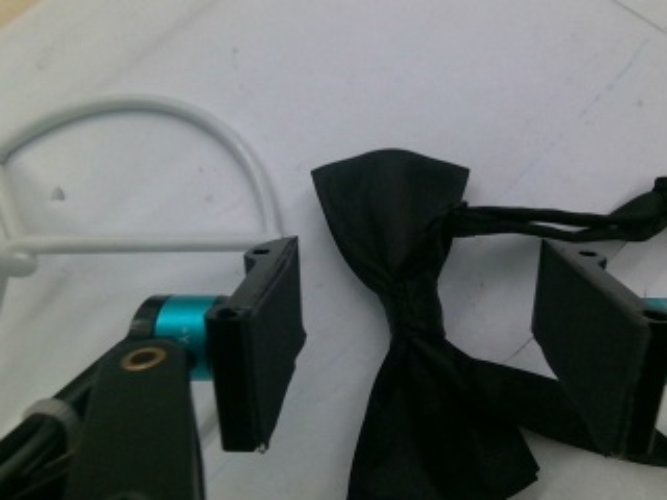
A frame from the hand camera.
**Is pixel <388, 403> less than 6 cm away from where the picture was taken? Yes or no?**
no

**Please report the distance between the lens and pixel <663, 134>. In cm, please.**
Pixel <663, 134> sits about 13.4 cm away.

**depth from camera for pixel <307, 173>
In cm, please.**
Around 15.5 cm.

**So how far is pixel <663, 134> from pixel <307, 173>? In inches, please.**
roughly 4.6 in

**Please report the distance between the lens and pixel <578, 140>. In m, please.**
The camera is 0.139 m from pixel <578, 140>.

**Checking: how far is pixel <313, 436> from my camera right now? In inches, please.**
5.0 in from the camera.

